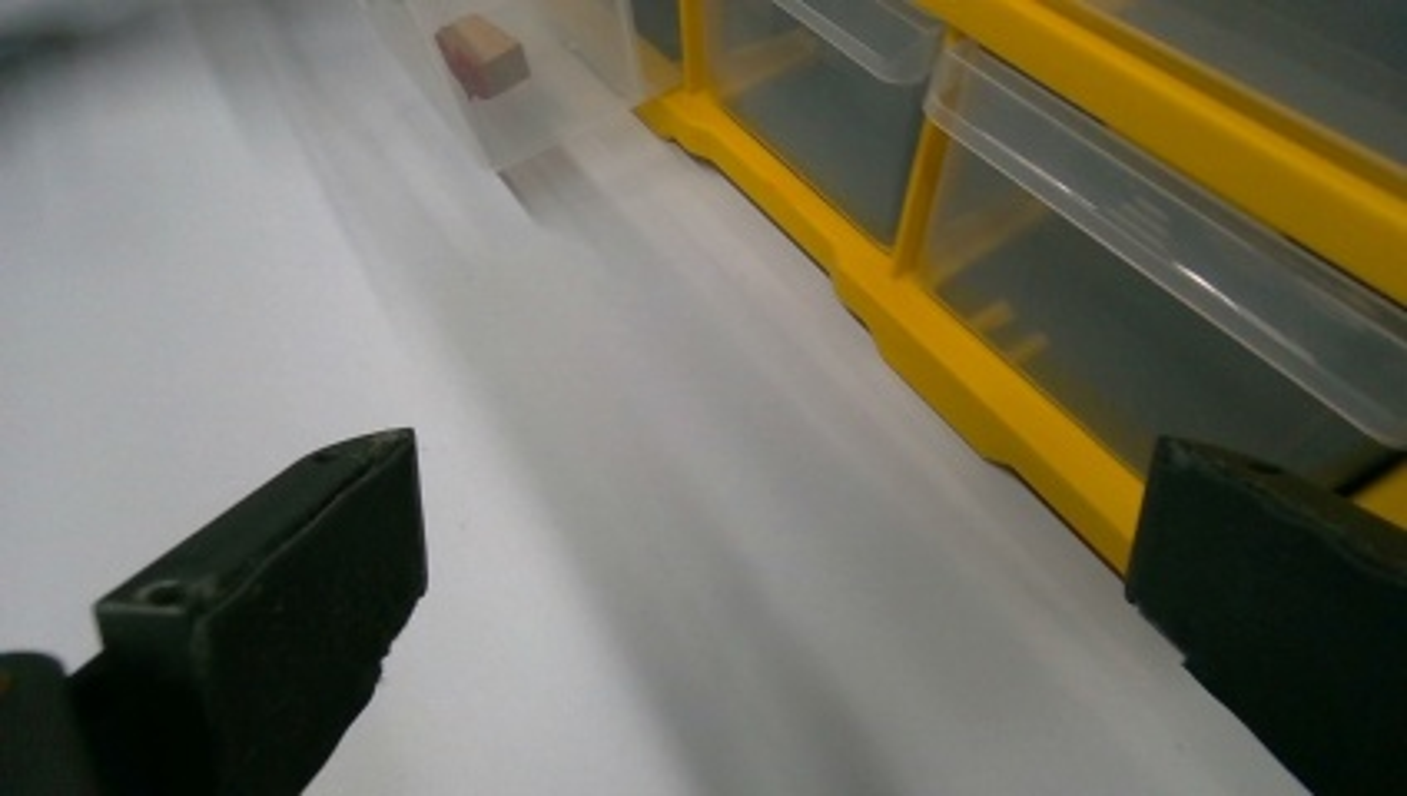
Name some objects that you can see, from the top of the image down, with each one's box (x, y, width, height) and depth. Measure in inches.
- yellow drawer organizer: [637, 0, 770, 570], 4.5 in
- wooden block: [435, 13, 96, 87], 9.4 in
- clear plastic drawer: [923, 43, 484, 441], 6.4 in

